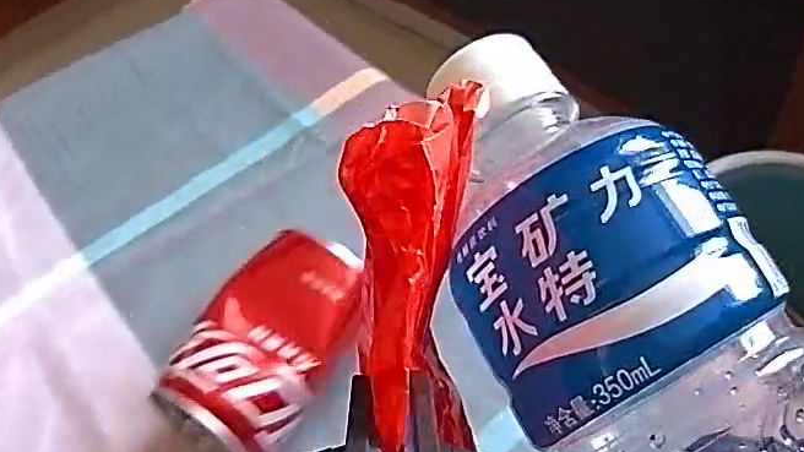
Input: Given that the red plastic wrapper seen at x=407, y=164 won't move, must the bottle seen at x=612, y=281 go left or right to reach it?
a) right
b) left
Output: b
Input: Horizontal direction for moving the red soda can seen at x=265, y=342 to the red plastic wrapper seen at x=407, y=164? (left/right)
a) right
b) left
Output: a
Input: Is the red plastic wrapper seen at x=407, y=164 positioned nearer to the camera than the red soda can seen at x=265, y=342, or farther away from it? Select closer or farther.
a) closer
b) farther
Output: a
Input: With the gripper fingers opening to 70 millimeters, is the red soda can seen at x=265, y=342 too wide to fit between them?
a) No
b) Yes
Output: a
Input: If the robot picked up the red plastic wrapper seen at x=407, y=164, which way would it have to carry it in the image to reach the red soda can seen at x=265, y=342, down or up?
a) down
b) up
Output: a
